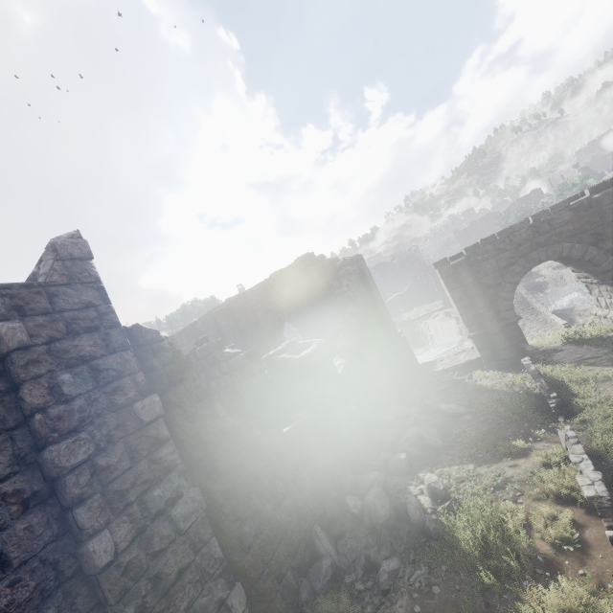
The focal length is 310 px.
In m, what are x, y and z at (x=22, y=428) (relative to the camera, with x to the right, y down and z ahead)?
(-3.11, 1.34, 3.36)

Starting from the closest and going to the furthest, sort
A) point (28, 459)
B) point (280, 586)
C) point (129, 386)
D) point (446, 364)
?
point (28, 459) → point (129, 386) → point (280, 586) → point (446, 364)

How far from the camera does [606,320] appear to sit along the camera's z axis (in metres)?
13.9

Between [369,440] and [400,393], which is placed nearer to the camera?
[369,440]

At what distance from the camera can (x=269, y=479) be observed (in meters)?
5.83

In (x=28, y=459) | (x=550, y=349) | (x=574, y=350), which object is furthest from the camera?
(x=550, y=349)

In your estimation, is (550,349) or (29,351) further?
(550,349)

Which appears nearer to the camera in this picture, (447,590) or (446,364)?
(447,590)

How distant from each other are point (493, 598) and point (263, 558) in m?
3.36

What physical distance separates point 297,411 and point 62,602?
585 centimetres

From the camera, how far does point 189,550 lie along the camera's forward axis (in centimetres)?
394

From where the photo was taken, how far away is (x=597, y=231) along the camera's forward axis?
40.5 ft

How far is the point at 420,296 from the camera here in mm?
54656

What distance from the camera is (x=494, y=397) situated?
10.2 meters

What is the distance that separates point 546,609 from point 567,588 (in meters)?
0.43

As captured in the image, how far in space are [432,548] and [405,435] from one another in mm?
3426

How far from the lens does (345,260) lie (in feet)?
56.7

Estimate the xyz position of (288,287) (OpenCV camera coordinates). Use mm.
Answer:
(-1115, -1175, 19281)

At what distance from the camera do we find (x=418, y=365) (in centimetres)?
1744

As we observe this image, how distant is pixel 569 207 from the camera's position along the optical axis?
1254 centimetres

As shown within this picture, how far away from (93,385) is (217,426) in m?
2.22

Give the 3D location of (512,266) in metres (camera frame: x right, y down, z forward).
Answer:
(8.99, -1.73, 13.34)

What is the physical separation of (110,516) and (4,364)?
2.07 metres
